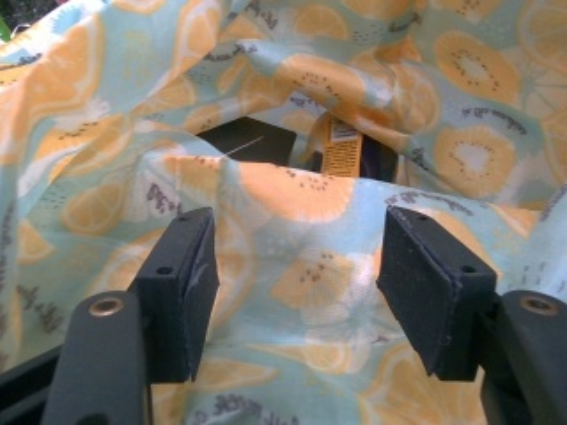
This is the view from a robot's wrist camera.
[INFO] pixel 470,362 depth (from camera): 0.073m
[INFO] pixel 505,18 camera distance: 0.180m
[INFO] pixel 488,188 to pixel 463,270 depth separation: 0.129m
